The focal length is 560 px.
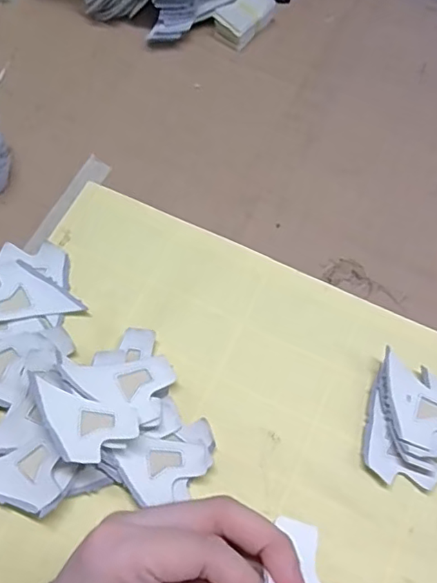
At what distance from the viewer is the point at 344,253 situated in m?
0.467

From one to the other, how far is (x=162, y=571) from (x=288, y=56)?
1.595 ft

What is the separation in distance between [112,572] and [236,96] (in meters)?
0.441

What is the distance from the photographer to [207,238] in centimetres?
46.8

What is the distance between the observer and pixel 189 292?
450 mm

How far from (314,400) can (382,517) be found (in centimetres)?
9.3

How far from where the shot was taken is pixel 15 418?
0.394m

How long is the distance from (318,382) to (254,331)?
0.207ft

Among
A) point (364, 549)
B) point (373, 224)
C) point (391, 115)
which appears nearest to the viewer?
point (364, 549)

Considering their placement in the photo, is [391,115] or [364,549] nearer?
[364,549]

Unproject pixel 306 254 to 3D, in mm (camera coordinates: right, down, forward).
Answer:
(73, -31, 465)

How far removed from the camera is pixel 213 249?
464 millimetres

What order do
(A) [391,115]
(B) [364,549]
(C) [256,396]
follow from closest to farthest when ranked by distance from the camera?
(B) [364,549] < (C) [256,396] < (A) [391,115]

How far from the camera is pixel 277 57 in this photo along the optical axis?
0.551 m

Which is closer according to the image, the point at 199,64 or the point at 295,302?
the point at 295,302

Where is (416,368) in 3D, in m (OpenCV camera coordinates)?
(0.151, 0.059, 0.420)

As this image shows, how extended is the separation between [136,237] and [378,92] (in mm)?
273

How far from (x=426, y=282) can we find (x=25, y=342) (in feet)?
1.049

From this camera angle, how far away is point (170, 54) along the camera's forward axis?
0.553m

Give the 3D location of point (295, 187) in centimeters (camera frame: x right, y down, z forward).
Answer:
(6.7, -9.0, 49.1)

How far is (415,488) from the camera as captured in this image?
38.5cm

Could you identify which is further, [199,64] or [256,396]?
[199,64]

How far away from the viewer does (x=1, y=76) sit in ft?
1.745
